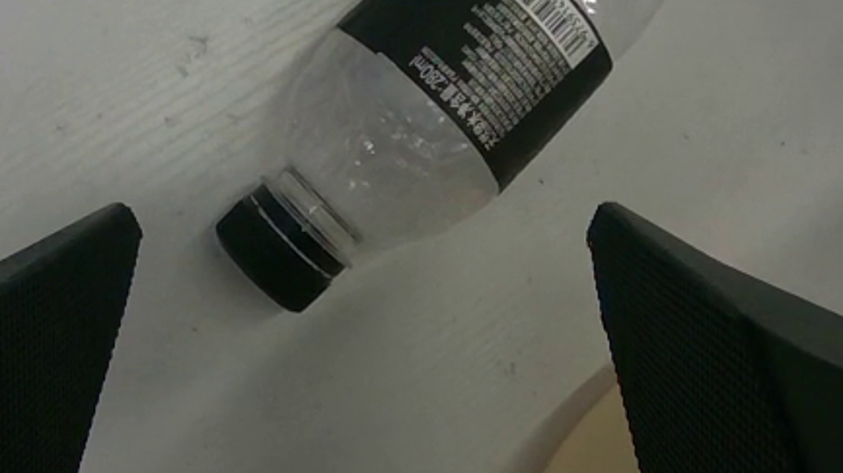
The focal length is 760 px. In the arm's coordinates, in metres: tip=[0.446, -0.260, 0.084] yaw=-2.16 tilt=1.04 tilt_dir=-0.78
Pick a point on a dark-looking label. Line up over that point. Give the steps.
Dark-looking label: pixel (472, 18)
Where the gripper would land: (310, 257)
Error right in the picture ≈ 0.031 m
Error up in the picture ≈ 0.056 m
Picture right, in the arm's axes = (cos(yaw), sin(yaw)) = (cos(-2.16), sin(-2.16)) = (-0.556, -0.831)
Picture up, in the arm's axes = (-sin(yaw), cos(yaw)) = (0.831, -0.556)
Move = error right × picture right + error up × picture up = 0.031 × (-0.556, -0.831) + 0.056 × (0.831, -0.556) = (0.029, -0.057) m
Target = tip + move = (0.446, -0.260) + (0.029, -0.057) = (0.475, -0.317) m
Length of the move = √(0.029² + (-0.057)²) = 0.064 m
Lined up before moving (within 0.02 m)? 0.064 ≥ 0.02, so no
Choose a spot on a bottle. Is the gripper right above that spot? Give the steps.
Bottle: pixel (446, 78)
Where the gripper would land: (310, 257)
Error right in the picture ≈ 0.025 m
Error up in the picture ≈ 0.041 m
Picture right, in the arm's axes = (cos(yaw), sin(yaw)) = (cos(-2.16), sin(-2.16)) = (-0.556, -0.831)
Picture up, in the arm's axes = (-sin(yaw), cos(yaw)) = (0.831, -0.556)
Move = error right × picture right + error up × picture up = 0.025 × (-0.556, -0.831) + 0.041 × (0.831, -0.556) = (0.020, -0.044) m
Target = tip + move = (0.446, -0.260) + (0.020, -0.044) = (0.466, -0.304) m
Length of the move = √(0.020² + (-0.044)²) = 0.048 m
Lined up (within 0.02 m)? 0.048 ≥ 0.02, so no
